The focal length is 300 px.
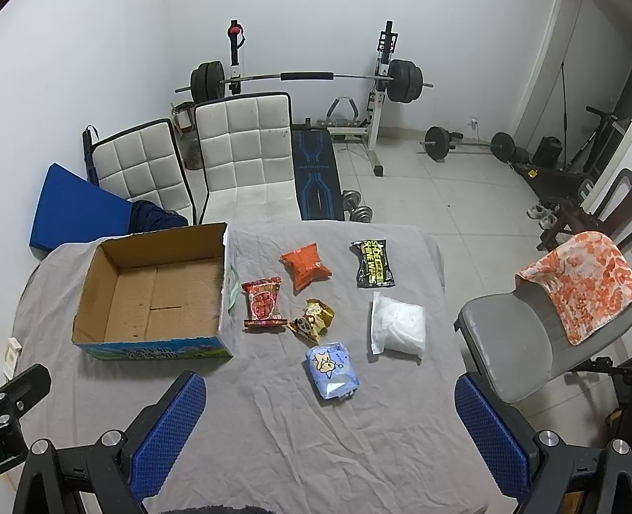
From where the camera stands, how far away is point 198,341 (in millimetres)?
457

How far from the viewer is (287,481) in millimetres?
390

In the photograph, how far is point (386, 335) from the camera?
527 millimetres

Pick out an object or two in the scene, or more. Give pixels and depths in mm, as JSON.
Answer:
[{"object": "grey-clothed table", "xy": [283, 444], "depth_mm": 431}, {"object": "light blue pack", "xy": [332, 370], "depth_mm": 487}, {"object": "white bag", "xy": [399, 329], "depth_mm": 523}, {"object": "orange towel", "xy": [580, 282], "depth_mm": 720}]

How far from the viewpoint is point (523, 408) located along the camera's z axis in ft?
3.453

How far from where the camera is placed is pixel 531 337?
0.870 m

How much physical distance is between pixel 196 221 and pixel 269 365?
34.59 inches

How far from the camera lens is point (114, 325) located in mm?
556

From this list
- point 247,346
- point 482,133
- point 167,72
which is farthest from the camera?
point 482,133

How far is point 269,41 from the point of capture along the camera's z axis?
1659 mm

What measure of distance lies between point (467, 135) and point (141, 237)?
2.769m

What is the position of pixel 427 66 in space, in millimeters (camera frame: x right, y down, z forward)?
(824, -1499, 1864)

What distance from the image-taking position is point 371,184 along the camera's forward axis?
6.537ft

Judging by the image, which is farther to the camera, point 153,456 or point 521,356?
point 521,356

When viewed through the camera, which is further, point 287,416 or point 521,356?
point 521,356

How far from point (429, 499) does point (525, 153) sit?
3039 mm

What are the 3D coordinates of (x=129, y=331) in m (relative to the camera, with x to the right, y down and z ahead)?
(-0.412, 0.152, 0.550)

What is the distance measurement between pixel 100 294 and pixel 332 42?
2.054 m
